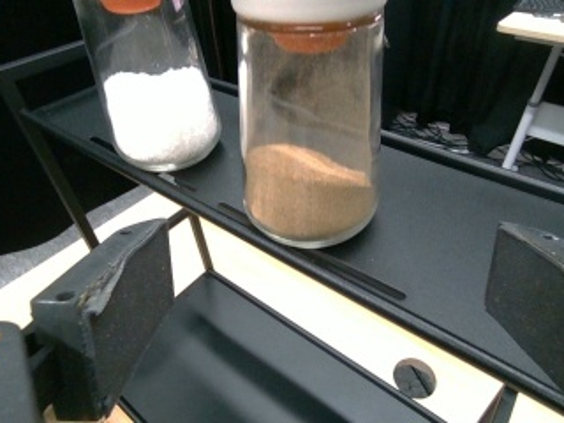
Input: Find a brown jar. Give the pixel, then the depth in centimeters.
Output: (311, 166), 15.2 cm
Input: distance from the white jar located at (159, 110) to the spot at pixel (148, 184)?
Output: The straight-line distance between the white jar located at (159, 110) and the spot at pixel (148, 184) is 4.2 cm.
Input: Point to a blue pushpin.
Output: The camera can't see the blue pushpin from here.
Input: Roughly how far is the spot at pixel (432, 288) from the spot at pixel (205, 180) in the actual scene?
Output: A string stretched from the spot at pixel (432, 288) to the spot at pixel (205, 180) would measure 13.5 cm.
